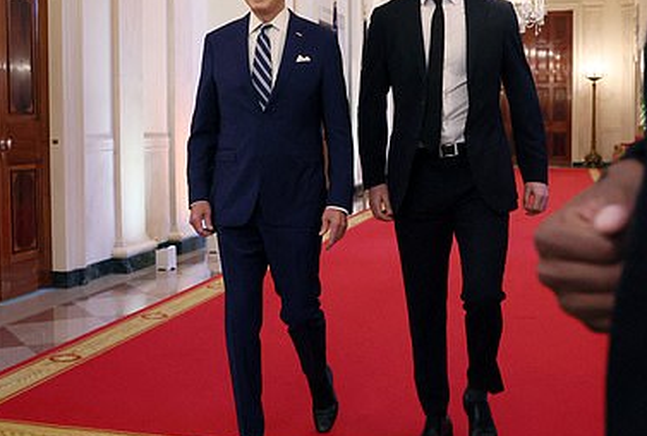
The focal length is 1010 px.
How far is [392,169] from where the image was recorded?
123 inches

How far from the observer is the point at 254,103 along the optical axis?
3082 millimetres

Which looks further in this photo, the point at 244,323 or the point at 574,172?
the point at 574,172

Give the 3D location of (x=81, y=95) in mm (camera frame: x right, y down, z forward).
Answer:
(-1651, -837, 6841)

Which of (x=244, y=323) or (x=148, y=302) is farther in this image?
(x=148, y=302)

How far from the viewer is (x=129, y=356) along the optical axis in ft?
15.3

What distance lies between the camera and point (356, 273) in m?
7.17

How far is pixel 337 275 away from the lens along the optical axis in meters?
7.09

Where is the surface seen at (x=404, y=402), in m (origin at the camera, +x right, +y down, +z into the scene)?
(0.31, 0.70, 3.86)

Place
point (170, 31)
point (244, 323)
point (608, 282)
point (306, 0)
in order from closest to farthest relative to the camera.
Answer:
point (608, 282)
point (244, 323)
point (170, 31)
point (306, 0)

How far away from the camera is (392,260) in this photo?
785 cm

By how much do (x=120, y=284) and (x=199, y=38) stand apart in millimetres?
2858

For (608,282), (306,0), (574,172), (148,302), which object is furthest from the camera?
(574,172)

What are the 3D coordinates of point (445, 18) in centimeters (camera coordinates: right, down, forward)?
(38, -62, 311)

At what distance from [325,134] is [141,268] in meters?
4.64

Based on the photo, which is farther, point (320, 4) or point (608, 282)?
point (320, 4)

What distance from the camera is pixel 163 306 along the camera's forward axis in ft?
19.5

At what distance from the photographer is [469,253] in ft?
10.0

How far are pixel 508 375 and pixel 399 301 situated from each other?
181 centimetres

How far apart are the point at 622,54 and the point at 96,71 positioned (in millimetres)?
16194

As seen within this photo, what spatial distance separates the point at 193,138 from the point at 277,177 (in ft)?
1.10

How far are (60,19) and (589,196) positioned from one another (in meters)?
6.35

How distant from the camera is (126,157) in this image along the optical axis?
7450mm
